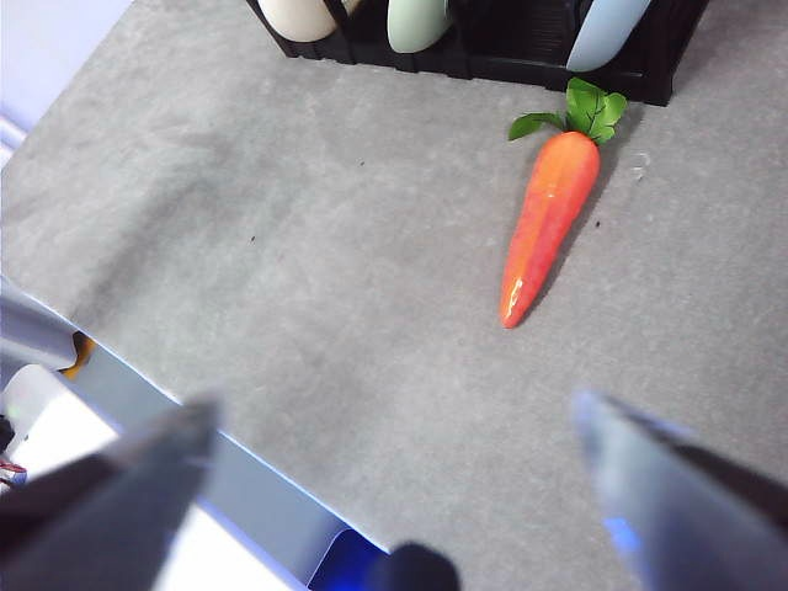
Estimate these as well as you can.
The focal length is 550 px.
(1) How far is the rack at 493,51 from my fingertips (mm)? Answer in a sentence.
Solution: It's 416 mm.
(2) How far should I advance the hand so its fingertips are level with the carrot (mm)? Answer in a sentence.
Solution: The carrot is 249 mm ahead.
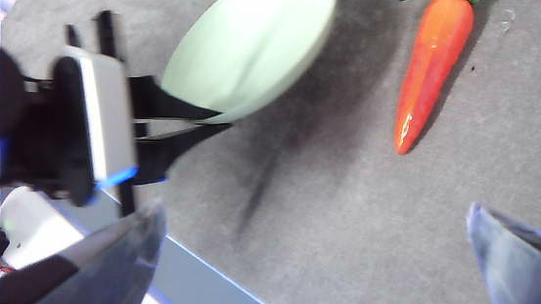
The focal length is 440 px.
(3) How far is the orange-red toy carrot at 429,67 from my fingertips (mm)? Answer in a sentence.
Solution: It's 257 mm.
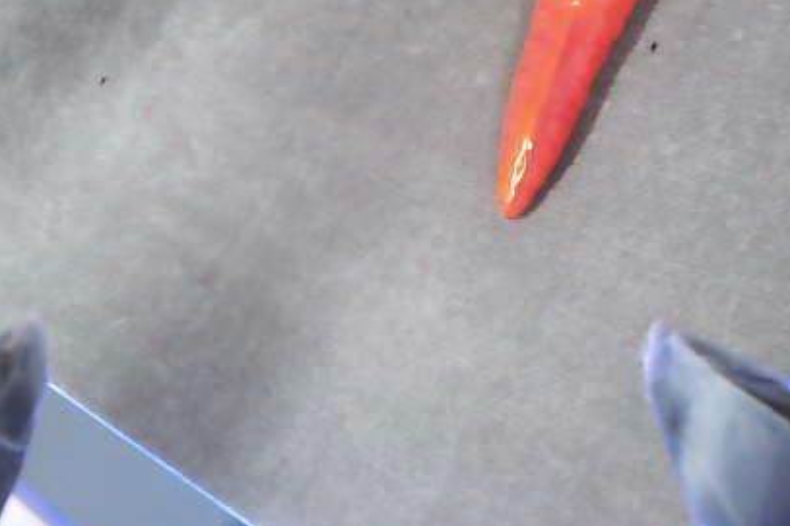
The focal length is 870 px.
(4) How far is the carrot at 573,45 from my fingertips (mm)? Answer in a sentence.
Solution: It's 259 mm.
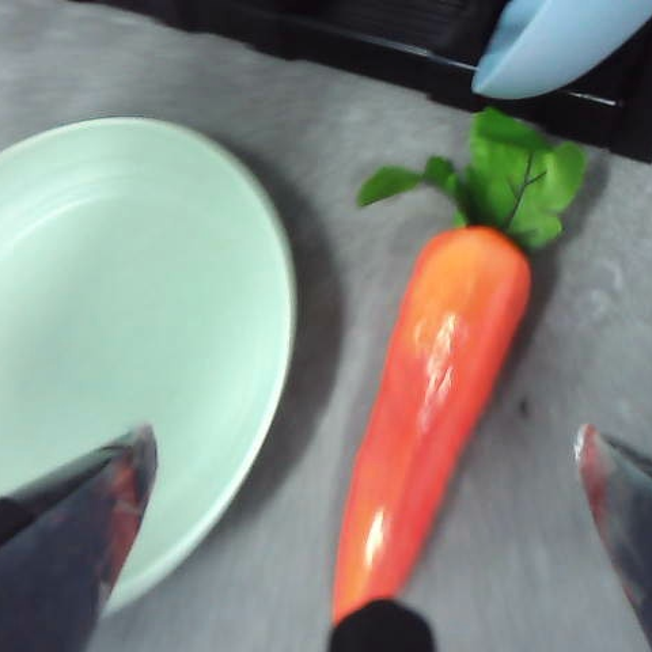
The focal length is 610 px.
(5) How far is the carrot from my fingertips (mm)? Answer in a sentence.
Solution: It's 69 mm.
